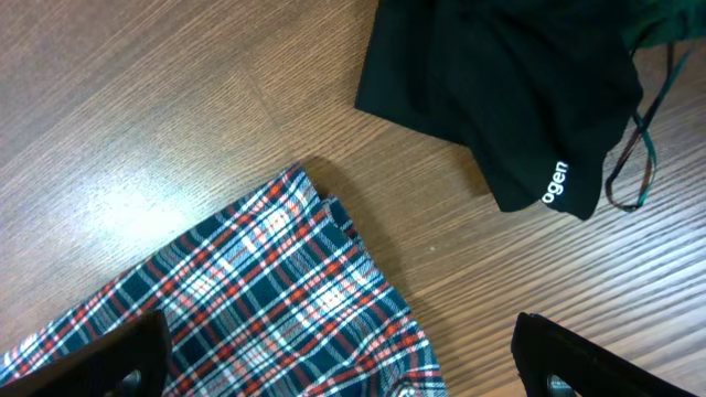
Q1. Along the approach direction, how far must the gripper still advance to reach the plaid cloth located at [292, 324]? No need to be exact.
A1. Around 14 cm forward.

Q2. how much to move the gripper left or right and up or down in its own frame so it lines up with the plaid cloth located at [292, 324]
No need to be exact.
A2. You'd move 5 cm left and 14 cm down.

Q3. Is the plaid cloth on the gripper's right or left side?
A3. That's left.

